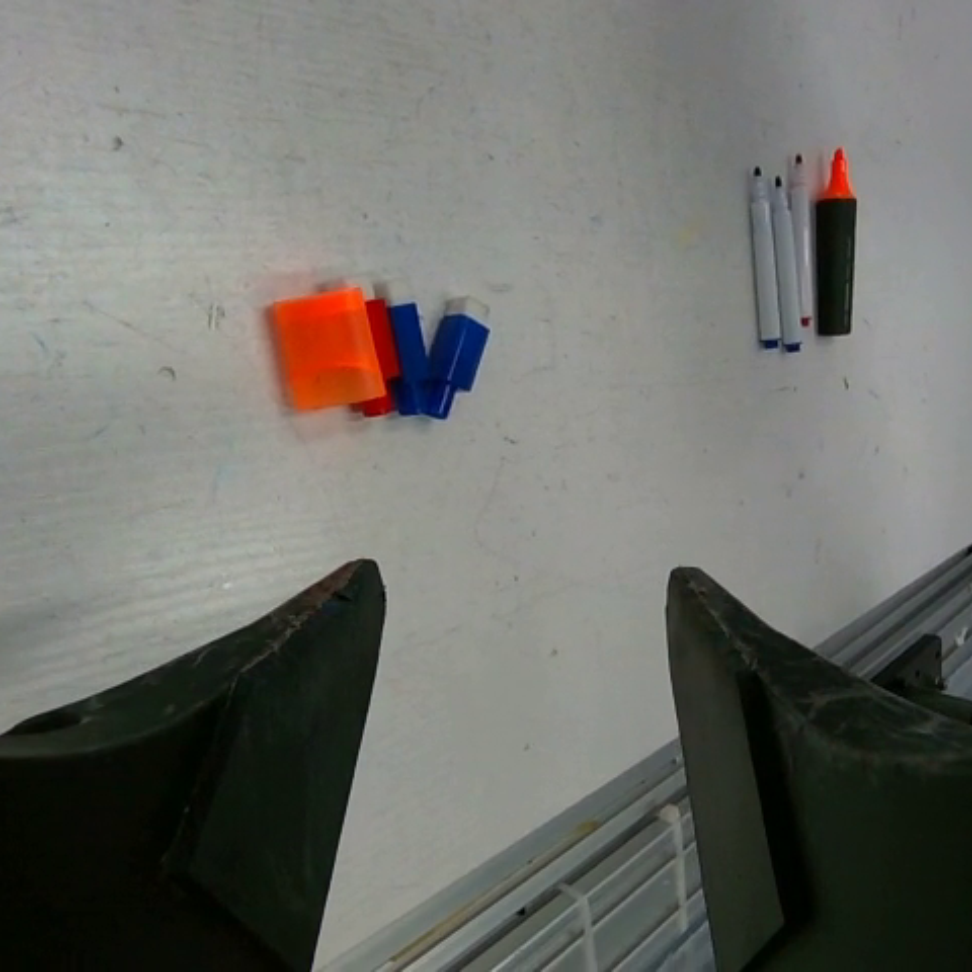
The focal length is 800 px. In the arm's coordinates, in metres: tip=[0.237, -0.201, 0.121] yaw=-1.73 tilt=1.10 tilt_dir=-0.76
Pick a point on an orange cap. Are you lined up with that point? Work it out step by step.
Orange cap: at (329, 347)
Where the gripper would land if lowered straight down: (252, 538)
Offset right in the picture ≈ 0.013 m
Offset up in the picture ≈ 0.053 m
Picture right, in the arm's axes = (cos(yaw), sin(yaw)) = (cos(-1.73), sin(-1.73)) = (-0.159, -0.987)
Picture up, in the arm's axes = (-sin(yaw), cos(yaw)) = (0.987, -0.159)
Move = offset right × picture right + offset up × picture up = 0.013 × (-0.159, -0.987) + 0.053 × (0.987, -0.159) = (0.050, -0.021) m
Target = tip + move = (0.237, -0.201) + (0.050, -0.021) = (0.287, -0.222) m
Distance to move = √(0.050² + (-0.021)²) = 0.054 m
Lined up (within 0.02 m)? 0.054 ≥ 0.02, so no
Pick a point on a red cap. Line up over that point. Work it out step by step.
Red cap: at (385, 359)
Where the gripper would land if lowered straight down: (252, 538)
Offset right in the picture ≈ 0.034 m
Offset up in the picture ≈ 0.052 m
Picture right, in the arm's axes = (cos(yaw), sin(yaw)) = (cos(-1.73), sin(-1.73)) = (-0.159, -0.987)
Picture up, in the arm's axes = (-sin(yaw), cos(yaw)) = (0.987, -0.159)
Move = offset right × picture right + offset up × picture up = 0.034 × (-0.159, -0.987) + 0.052 × (0.987, -0.159) = (0.046, -0.042) m
Target = tip + move = (0.237, -0.201) + (0.046, -0.042) = (0.283, -0.243) m
Distance to move = √(0.046² + (-0.042)²) = 0.062 m
Lined up before the move (within 0.02 m)? 0.062 ≥ 0.02, so no
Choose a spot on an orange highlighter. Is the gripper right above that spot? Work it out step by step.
Orange highlighter: at (837, 254)
Where the gripper would land if lowered straight down: (252, 538)
Offset right in the picture ≈ 0.317 m
Offset up in the picture ≈ 0.130 m
Picture right, in the arm's axes = (cos(yaw), sin(yaw)) = (cos(-1.73), sin(-1.73)) = (-0.159, -0.987)
Picture up, in the arm's axes = (-sin(yaw), cos(yaw)) = (0.987, -0.159)
Move = offset right × picture right + offset up × picture up = 0.317 × (-0.159, -0.987) + 0.130 × (0.987, -0.159) = (0.078, -0.334) m
Target = tip + move = (0.237, -0.201) + (0.078, -0.334) = (0.315, -0.535) m
Distance to move = √(0.078² + (-0.334)²) = 0.343 m
Lined up (within 0.02 m)? 0.343 ≥ 0.02, so no
